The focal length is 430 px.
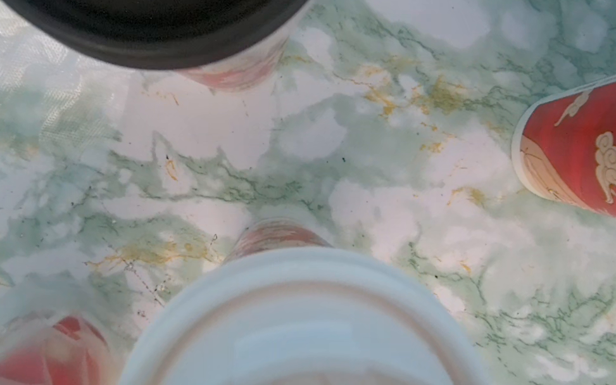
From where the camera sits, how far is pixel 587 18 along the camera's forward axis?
27.0 centimetres

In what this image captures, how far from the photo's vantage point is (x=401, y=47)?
0.258 meters

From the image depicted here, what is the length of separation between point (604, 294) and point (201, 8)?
0.302 metres

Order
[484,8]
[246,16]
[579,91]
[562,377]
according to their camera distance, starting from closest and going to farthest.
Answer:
[246,16]
[579,91]
[484,8]
[562,377]

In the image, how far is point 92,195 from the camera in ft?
0.798

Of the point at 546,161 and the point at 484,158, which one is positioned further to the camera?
the point at 484,158

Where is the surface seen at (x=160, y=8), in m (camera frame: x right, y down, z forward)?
(-0.030, -0.034, 0.083)

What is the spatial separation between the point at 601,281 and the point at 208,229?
24.7 cm

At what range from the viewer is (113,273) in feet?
0.811

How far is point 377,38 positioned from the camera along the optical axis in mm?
256

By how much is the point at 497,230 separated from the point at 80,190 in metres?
0.254

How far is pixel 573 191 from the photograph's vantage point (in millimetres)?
226

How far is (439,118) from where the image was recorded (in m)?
0.264

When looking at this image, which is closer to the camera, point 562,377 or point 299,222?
point 299,222

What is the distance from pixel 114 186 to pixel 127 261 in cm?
4.3

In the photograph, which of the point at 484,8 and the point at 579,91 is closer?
the point at 579,91

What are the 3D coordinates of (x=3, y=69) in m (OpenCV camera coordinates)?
(-0.177, -0.066, 0.233)

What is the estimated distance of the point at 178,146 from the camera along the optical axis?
247 mm

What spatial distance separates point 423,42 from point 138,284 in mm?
217

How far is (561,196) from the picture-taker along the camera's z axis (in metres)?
0.243

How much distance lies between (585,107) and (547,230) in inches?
3.52

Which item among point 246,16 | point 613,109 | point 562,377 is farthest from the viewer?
point 562,377

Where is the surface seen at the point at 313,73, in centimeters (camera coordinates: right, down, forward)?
(0.2, -6.6, 25.3)
